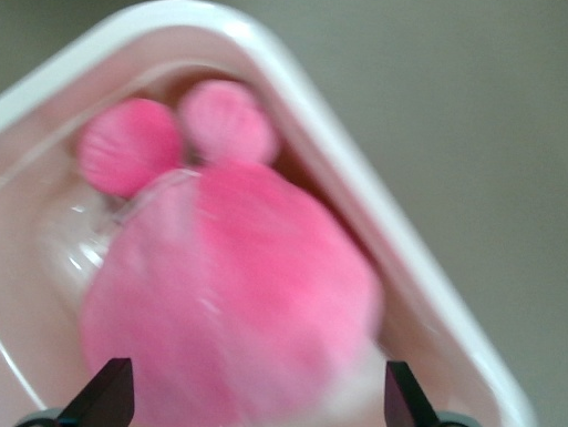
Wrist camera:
[request] Can you tell me the distance from the gripper's fingers to the toy located at (238, 296)? Roughly is fine.
[reply] ~40 mm
